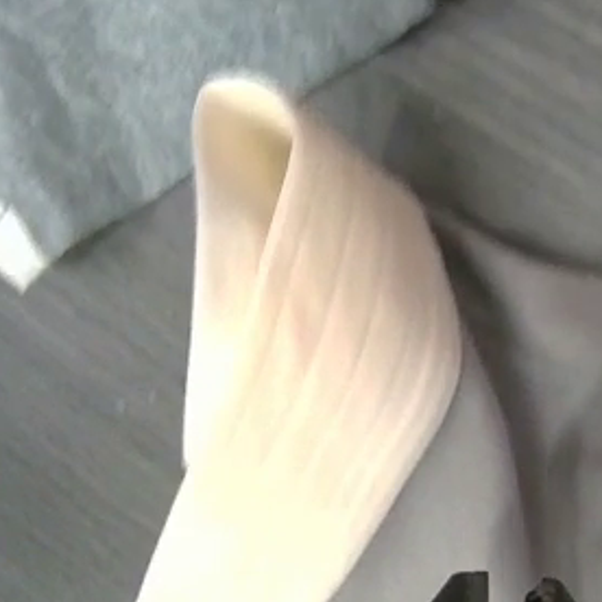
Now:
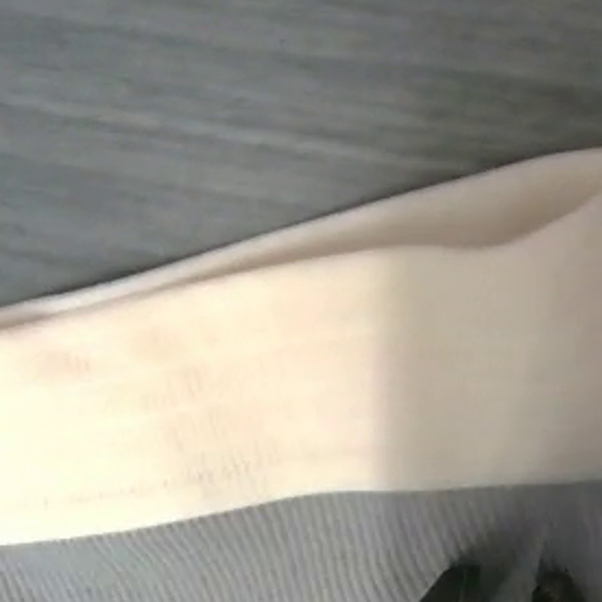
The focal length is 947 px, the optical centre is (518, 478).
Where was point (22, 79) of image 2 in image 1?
out of view
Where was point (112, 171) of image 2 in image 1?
out of view
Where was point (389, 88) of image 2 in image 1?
out of view
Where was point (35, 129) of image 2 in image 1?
out of view
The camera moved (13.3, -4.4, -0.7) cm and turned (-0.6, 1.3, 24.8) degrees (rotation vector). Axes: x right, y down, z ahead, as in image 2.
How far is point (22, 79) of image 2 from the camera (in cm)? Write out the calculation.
Same point in image 1: out of view, so can't triangulate
Estimated depth: about 12.7 cm
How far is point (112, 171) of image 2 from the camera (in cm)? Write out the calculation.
Same point in image 1: out of view, so can't triangulate
Estimated depth: about 13.1 cm
